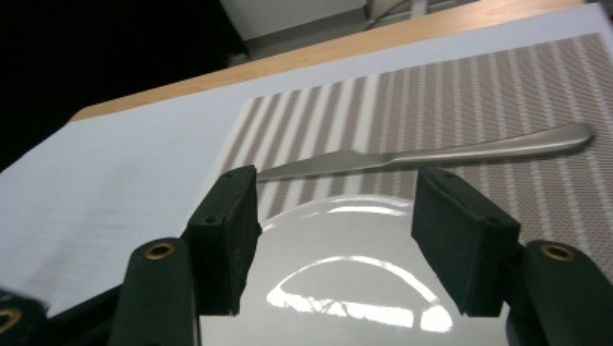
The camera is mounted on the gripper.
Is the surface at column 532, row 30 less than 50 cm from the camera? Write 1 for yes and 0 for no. 1
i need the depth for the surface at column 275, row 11 177.3 cm
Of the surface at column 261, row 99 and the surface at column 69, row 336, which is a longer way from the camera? the surface at column 261, row 99
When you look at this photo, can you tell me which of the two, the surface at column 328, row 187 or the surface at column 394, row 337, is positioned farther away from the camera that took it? the surface at column 328, row 187
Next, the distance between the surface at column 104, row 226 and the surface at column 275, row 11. 172.4 cm
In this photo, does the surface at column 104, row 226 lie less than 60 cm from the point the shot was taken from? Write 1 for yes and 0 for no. 1
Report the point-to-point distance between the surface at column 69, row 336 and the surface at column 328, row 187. 18.5 cm
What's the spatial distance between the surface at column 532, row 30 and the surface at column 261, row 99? 24.7 cm
